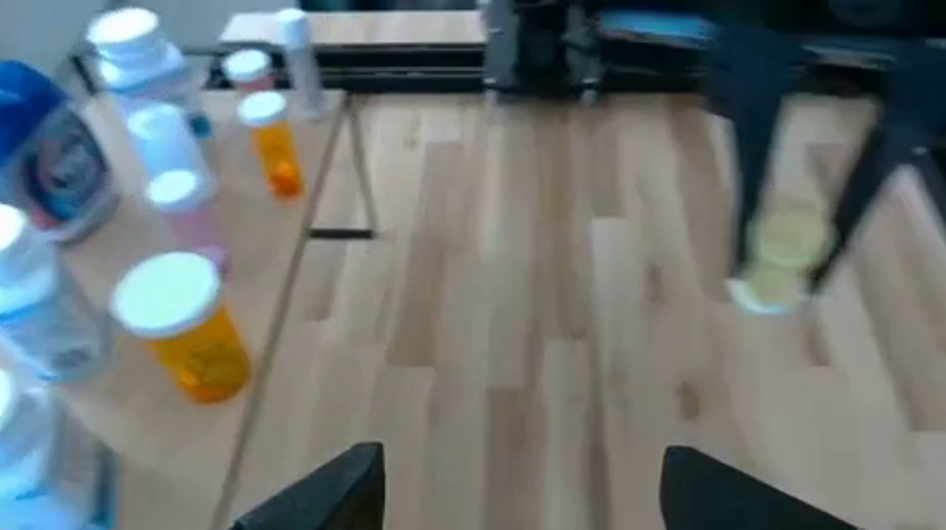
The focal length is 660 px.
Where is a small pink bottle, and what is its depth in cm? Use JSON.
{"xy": [181, 193], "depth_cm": 33.9}
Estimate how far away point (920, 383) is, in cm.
50.1
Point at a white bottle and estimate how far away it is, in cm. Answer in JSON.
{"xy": [23, 296], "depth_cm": 30.2}
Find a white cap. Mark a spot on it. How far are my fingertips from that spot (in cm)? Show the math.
Where the fingertips would meet: at (537, 478), depth ~ 11.0 cm
White cap: at (169, 290), depth ~ 29.2 cm
Ahead = object depth - fingertip depth = 29.2 - 11.0 = 18.2 cm
Right of the fingertips ~ -14.7 cm
Down from the fingertips ~ -5.2 cm
Distance = sqrt(ahead**2 + right**2 + down**2) = sqrt(18.2**2 + (-14.7)**2 + (-5.2)**2) = 24.0 cm
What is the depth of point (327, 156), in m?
0.455
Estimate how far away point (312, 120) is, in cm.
47.4
